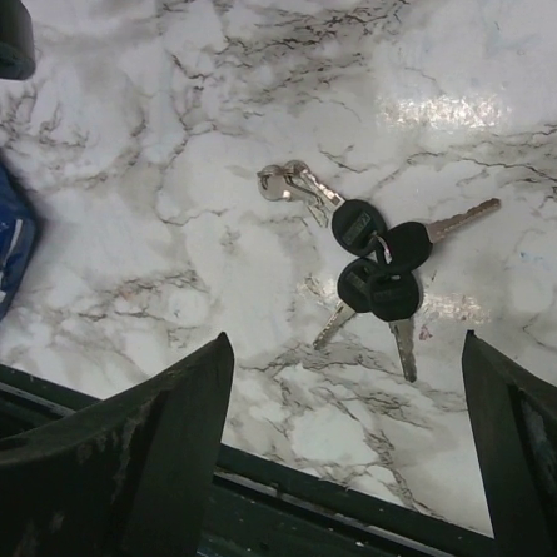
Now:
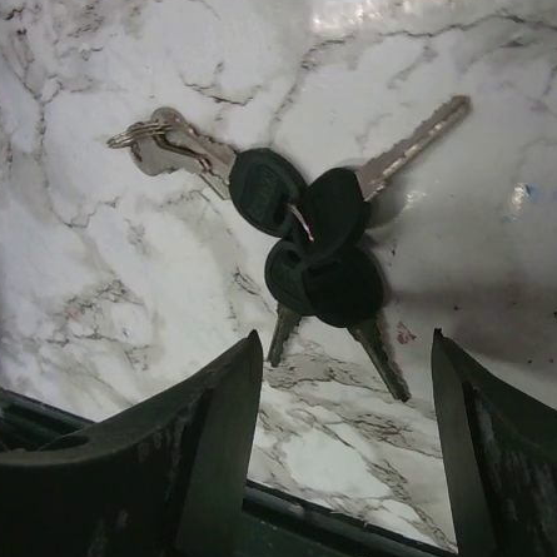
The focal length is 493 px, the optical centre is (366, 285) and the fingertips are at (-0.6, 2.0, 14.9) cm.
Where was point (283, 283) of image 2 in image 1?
[351, 288]
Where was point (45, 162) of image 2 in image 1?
[168, 172]
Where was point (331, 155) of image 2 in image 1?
[409, 214]
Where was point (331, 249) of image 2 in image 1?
[399, 269]
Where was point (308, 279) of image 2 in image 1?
[375, 287]
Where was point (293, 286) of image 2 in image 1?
[360, 290]
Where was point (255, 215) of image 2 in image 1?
[346, 240]
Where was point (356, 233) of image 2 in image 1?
[419, 262]
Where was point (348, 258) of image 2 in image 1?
[404, 278]
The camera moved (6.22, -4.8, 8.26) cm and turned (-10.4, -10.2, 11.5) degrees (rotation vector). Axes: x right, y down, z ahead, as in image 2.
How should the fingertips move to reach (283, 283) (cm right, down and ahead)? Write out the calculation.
In image 1: (351, 288)
Lens distortion: small
Corrected for the turn = (351, 288) rotated by (10.4, 10.2, -11.5) degrees = (431, 192)
Shift in x = 431 − 283 = 148 px
Pixels from centre = 431 − 366 = 65 px
Depth = (focal length × move right − pixels from centre × move ahead) / shift = (493 × 6.22 − 65 × 8.26) / 148 = (3066.46 − 536.9) / 148 = 2529.56 / 148 = 17.1 cm
Right of the camera = (x − centre x) × depth / focal length = (283 − 366) × 17.1 / 493 = -2.9 cm
Down from the camera = (y − centre y) × depth / focal length = (283 − 285) × 17.1 / 493 = -0.1 cm
From the fingertips = (right, down, depth) − fingertips = (-2.9, -0.1, 17.1) − (-0.6, 2.0, 14.9) = (-2.3, -2.1, 2.2) cm
If I closed now, would that point be between the fingertips? no
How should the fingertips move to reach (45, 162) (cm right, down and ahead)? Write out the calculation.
In image 1: (168, 172)
Lens distortion: small
Corrected for the turn = (168, 172) rotated by (10.4, 10.2, -11.5) degrees = (229, 117)
Shift in x = 229 − 45 = 184 px
Pixels from centre = 229 − 366 = -137 px
Depth = (focal length × move right − pixels from centre × move ahead) / shift = (493 × 6.22 − (-137) × 8.26) / 184 = (3066.46 − (-1131.62)) / 184 = 4198.08 / 184 = 22.8 cm
Right of the camera ≈ -15.0 cm
Down from the camera ≈ -5.8 cm
From the fingertips = (right, down, depth) − fingertips = (-15.0, -5.8, 22.8) − (-0.6, 2.0, 14.9) = (-14.4, -7.8, 7.9) cm
If I closed now, would that point be between the fingertips? no
